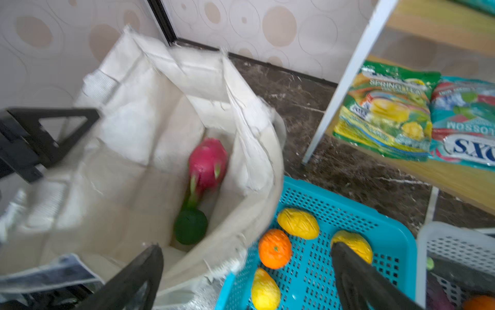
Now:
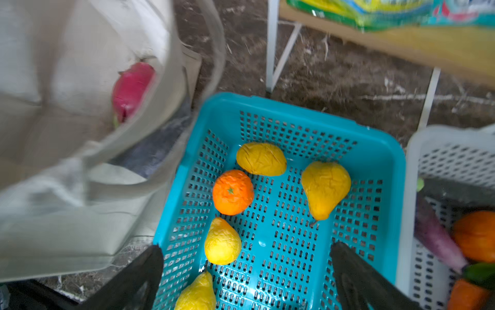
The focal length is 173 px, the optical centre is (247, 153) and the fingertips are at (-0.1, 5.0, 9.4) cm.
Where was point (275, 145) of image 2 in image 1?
[310, 213]
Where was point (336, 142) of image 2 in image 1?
[361, 221]
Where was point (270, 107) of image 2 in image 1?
[313, 190]
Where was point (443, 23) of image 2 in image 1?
[438, 160]
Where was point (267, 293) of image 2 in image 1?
out of view
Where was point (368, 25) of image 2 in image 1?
[386, 153]
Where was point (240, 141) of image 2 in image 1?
[280, 204]
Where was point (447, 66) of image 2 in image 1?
[443, 188]
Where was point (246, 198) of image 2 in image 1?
[287, 256]
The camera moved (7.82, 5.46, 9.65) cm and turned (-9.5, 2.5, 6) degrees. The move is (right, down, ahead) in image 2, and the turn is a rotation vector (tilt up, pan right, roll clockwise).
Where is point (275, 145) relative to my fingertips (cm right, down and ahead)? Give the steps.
In image 1: (310, 213)
Lens distortion: small, but non-square pixels can throw off triangulation
Depth: about 29.5 cm
Right of the camera = (x - centre x) * depth / focal length = (275 - 247) * 29.5 / 173 = 4.8 cm
Down from the camera = (y - centre y) * depth / focal length = (145 - 153) * 29.5 / 173 = -1.4 cm
Offset = (right, down, depth) - fingertips = (4.8, -1.4, 29.5) - (-0.1, 5.0, 9.4) = (4.9, -6.4, 20.1) cm
Between the fingers? no
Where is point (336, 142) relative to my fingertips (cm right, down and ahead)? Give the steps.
In image 1: (361, 221)
Lens distortion: small, but non-square pixels can throw off triangulation
Depth: about 23.9 cm
Right of the camera = (x - centre x) * depth / focal length = (336 - 247) * 23.9 / 173 = 12.3 cm
Down from the camera = (y - centre y) * depth / focal length = (142 - 153) * 23.9 / 173 = -1.5 cm
Offset = (right, down, depth) - fingertips = (12.3, -1.5, 23.9) - (-0.1, 5.0, 9.4) = (12.4, -6.5, 14.5) cm
Between the fingers? no
